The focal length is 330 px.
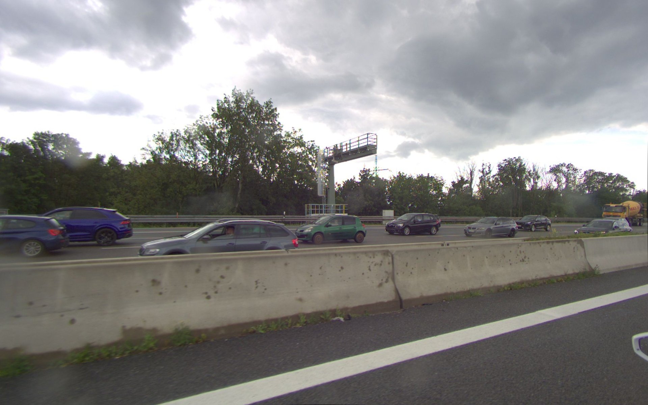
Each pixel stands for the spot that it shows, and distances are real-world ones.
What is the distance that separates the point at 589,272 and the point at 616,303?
2528mm

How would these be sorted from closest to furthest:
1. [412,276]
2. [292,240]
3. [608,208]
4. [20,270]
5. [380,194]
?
1. [412,276]
2. [20,270]
3. [292,240]
4. [608,208]
5. [380,194]

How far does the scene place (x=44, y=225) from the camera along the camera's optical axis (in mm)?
11630

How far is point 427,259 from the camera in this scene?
5652 mm

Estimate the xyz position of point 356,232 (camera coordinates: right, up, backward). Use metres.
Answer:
(1.66, -1.46, -18.28)

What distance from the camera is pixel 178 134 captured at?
47494 millimetres

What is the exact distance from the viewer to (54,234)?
11787 millimetres

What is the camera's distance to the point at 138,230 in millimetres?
15327

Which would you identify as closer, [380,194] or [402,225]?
[402,225]

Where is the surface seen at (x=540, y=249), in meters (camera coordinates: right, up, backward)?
(4.70, -0.94, -7.31)

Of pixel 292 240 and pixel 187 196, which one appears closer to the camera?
pixel 292 240

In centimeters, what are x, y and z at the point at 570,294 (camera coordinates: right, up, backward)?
(420, -149, -572)

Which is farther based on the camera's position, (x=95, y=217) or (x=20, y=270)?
(x=95, y=217)

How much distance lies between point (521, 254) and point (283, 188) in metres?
57.2

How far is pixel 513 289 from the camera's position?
6.21 metres

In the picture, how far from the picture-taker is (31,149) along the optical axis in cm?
6097

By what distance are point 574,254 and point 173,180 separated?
5754cm

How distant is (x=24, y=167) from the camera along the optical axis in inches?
2443

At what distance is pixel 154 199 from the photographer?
52.8m

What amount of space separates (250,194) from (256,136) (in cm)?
1752

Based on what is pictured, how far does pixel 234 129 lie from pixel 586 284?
47.5m

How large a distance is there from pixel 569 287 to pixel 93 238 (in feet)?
55.7

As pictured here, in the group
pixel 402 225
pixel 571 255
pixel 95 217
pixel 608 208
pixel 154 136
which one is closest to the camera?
pixel 571 255
